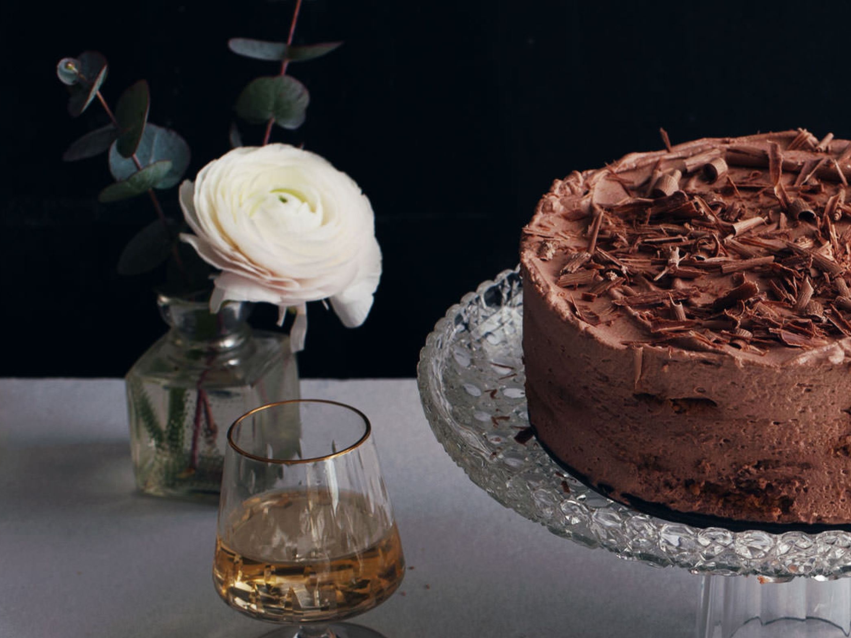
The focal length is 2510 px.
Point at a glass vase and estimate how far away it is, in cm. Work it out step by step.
Pixel: (200, 392)
Opposite edges: (150, 494), (244, 304)
Apparent size = √((244 - 150)² + (494 - 304)²) = 212 px
Physical size ≈ 9.1 cm
Distance from the camera = focal length · physical size / apparent size = 2510 · 9.1 / 212 = 107.7 cm
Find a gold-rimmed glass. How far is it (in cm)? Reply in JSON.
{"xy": [307, 548], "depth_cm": 93.6}
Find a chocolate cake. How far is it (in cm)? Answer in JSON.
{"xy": [789, 332], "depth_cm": 90.6}
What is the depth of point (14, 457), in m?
1.14
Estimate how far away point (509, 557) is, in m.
1.08
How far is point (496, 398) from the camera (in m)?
1.00
